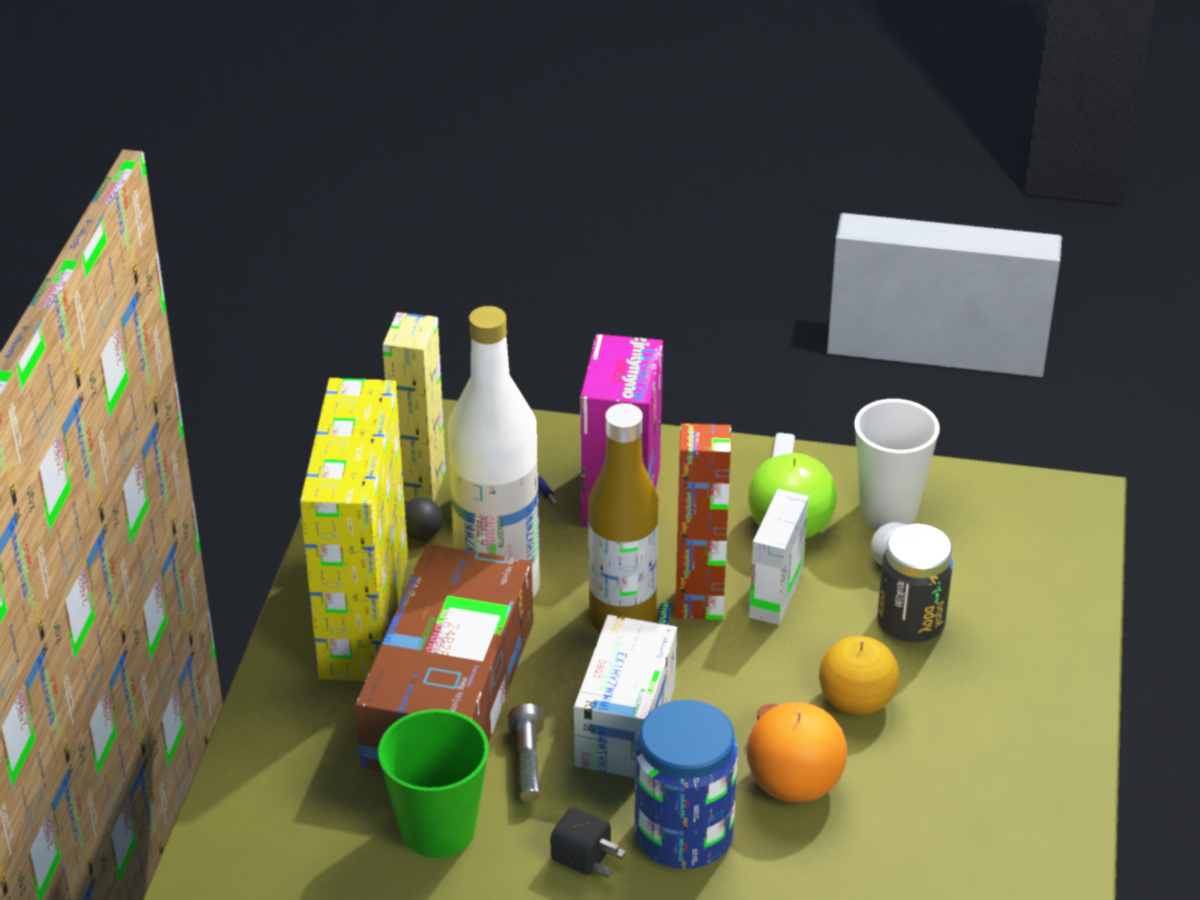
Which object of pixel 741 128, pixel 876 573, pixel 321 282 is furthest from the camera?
pixel 741 128

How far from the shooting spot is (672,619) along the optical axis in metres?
2.18

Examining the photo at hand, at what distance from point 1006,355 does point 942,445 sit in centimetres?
20.0

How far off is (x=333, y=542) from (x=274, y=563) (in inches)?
52.82

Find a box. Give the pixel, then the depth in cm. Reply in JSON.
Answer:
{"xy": [354, 525], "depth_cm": 200.3}

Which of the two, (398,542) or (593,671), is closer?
(593,671)

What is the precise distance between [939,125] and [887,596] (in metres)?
2.18

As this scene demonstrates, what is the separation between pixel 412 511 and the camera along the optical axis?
2.23m

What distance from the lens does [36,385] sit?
2.10 meters

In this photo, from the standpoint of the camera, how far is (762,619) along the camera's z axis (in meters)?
2.18

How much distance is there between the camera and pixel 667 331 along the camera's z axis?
12.250 feet

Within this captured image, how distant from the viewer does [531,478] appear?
211.2 cm

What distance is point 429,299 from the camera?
379.7cm

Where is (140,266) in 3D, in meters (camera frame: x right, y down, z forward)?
(-0.439, -0.175, 2.335)

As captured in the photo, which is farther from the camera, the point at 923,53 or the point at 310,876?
the point at 923,53

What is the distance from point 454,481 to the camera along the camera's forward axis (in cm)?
211.3

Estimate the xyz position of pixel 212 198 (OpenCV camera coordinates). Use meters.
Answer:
(-0.635, -0.412, 4.009)

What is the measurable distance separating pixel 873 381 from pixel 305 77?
4.136 ft
